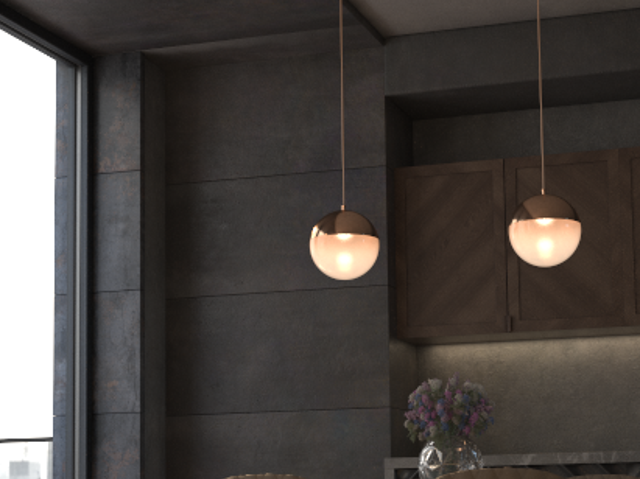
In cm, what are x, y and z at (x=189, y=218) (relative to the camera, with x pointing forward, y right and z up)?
(717, -67, 10)

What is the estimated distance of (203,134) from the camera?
7222 millimetres

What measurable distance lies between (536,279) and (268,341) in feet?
4.50

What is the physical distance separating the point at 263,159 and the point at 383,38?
857 millimetres

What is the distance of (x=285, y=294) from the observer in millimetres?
6910

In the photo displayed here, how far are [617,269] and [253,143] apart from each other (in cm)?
196

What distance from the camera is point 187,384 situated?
276 inches

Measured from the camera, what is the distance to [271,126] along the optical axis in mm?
7094

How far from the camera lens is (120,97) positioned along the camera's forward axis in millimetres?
7038

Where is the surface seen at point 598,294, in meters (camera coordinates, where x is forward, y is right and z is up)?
(6.50, 1.33, -0.26)

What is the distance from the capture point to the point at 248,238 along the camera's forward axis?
7030 mm

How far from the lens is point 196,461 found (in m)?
6.92

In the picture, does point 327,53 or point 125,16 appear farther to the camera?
point 327,53

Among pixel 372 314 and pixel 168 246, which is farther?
pixel 168 246

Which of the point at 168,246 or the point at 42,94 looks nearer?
the point at 42,94

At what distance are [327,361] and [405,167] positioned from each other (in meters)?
1.06

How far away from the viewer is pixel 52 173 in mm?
6727

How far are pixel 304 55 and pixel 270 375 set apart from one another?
1635 millimetres

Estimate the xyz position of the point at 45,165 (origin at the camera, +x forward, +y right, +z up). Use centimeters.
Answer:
(668, -129, 34)

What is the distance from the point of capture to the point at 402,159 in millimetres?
7127

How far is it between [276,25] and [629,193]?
6.11 ft
